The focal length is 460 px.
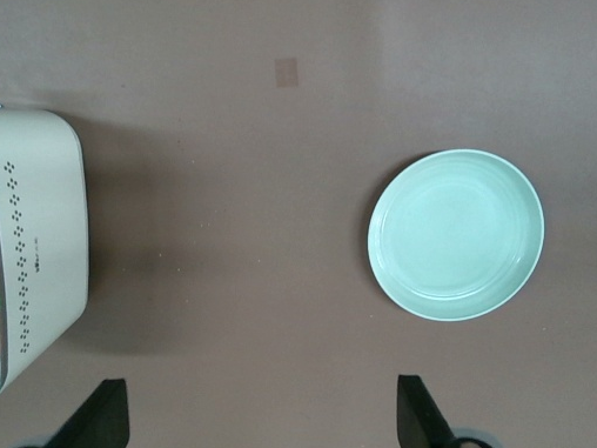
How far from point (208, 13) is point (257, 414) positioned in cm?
47.8

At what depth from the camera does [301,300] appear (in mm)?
547

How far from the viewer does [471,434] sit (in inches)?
23.42

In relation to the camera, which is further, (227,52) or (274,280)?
(274,280)

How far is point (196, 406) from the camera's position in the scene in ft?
1.891

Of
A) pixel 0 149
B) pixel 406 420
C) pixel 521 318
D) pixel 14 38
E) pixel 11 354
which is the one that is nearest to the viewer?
pixel 406 420

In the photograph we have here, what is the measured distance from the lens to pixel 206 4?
469mm

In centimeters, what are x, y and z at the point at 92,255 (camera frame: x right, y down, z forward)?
(-24.1, 3.7, 52.8)

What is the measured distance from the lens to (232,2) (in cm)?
46.9

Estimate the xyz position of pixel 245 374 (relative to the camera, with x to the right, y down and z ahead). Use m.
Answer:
(-0.067, 0.187, 0.567)

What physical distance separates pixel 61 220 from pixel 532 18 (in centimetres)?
52.9

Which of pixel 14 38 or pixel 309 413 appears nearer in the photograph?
pixel 14 38

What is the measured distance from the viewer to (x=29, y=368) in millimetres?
558

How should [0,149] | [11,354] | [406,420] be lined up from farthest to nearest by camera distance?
[11,354] > [0,149] > [406,420]

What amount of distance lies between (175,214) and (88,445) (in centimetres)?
41.2

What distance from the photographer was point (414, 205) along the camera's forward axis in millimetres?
514

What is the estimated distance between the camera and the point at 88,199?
512 millimetres

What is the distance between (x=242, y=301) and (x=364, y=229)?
0.551ft

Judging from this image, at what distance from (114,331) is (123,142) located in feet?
0.745

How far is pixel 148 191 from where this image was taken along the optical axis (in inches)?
20.16

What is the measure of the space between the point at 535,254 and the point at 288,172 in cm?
29.6

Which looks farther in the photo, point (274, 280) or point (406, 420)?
point (274, 280)

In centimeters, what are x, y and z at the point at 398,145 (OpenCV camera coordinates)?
(11.2, -8.8, 50.7)
